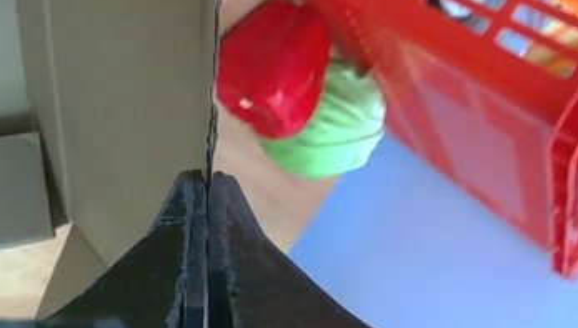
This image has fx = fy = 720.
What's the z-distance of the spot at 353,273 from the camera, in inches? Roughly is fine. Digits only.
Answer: 32
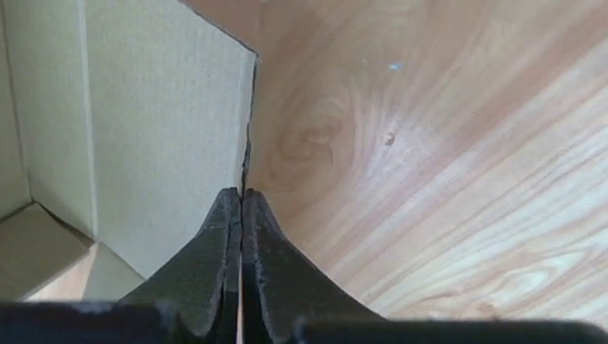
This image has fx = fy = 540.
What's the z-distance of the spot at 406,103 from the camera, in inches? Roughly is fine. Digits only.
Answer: 8
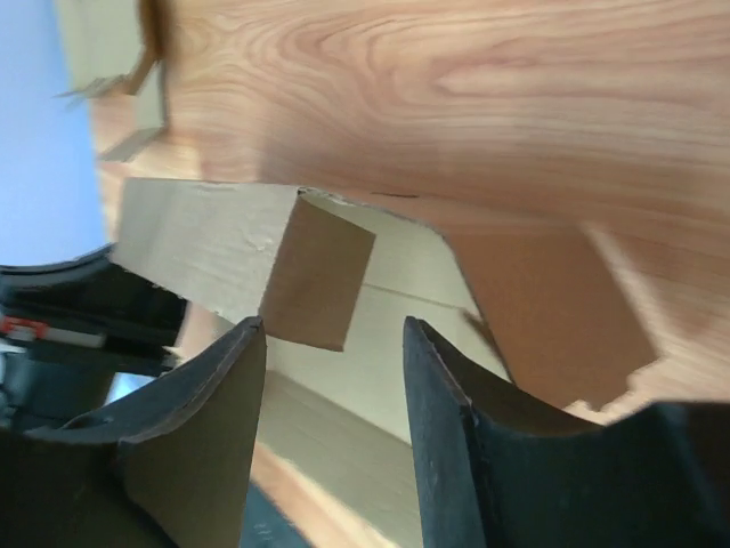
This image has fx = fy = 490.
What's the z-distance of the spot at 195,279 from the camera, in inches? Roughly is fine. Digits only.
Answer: 7
